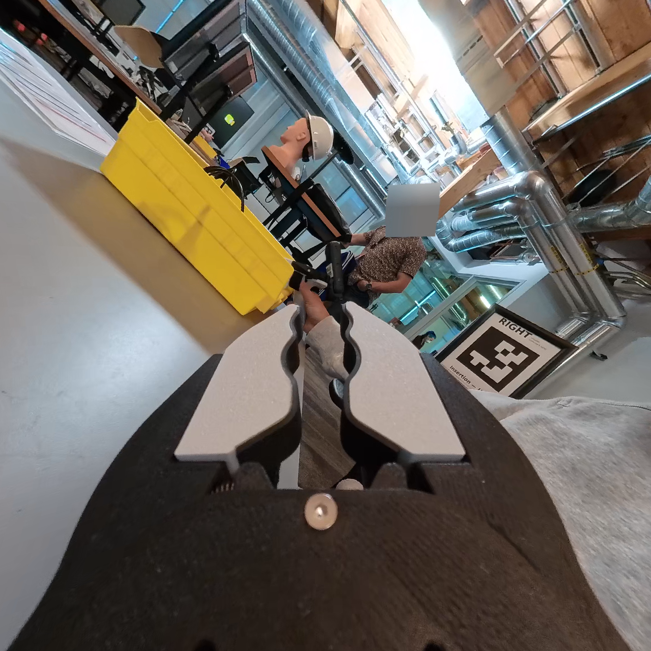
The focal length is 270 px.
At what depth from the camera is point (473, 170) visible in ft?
9.016

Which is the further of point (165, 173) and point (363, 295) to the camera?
point (363, 295)

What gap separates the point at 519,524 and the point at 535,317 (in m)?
3.699

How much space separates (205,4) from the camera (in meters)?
4.817

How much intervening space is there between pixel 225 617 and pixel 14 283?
210 mm

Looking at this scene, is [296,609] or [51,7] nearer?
[296,609]

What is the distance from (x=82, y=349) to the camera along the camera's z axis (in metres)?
0.160

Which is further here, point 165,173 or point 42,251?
point 165,173

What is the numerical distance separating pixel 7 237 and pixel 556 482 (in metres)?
0.455

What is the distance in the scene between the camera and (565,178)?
111.67 inches

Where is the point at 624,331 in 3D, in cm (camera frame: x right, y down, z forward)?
(278.3, 5.8, 254.3)

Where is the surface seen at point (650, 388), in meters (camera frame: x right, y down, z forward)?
(2.449, 0.477, 2.060)

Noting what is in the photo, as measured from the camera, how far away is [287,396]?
0.257ft

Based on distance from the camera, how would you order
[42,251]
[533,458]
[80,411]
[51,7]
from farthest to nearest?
[51,7]
[533,458]
[42,251]
[80,411]

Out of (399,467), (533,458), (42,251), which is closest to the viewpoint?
(399,467)

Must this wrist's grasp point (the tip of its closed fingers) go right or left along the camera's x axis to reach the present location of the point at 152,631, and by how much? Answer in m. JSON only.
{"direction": "left", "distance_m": 0.022}

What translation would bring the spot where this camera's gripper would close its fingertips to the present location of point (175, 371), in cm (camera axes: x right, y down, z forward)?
(-11.3, 4.4, 6.2)

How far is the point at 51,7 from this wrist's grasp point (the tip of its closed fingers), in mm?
2368

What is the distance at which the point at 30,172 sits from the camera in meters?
0.242

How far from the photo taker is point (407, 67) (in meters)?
3.584

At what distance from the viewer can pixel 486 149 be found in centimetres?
286.3

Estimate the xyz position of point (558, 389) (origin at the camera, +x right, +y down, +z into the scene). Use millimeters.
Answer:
(2173, 597, 2550)

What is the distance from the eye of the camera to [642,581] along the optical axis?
177mm

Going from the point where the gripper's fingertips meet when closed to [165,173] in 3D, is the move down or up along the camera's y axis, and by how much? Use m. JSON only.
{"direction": "up", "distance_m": 0.189}

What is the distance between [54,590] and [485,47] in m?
3.168

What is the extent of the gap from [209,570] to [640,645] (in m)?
0.272

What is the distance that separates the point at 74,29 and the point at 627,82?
3252mm
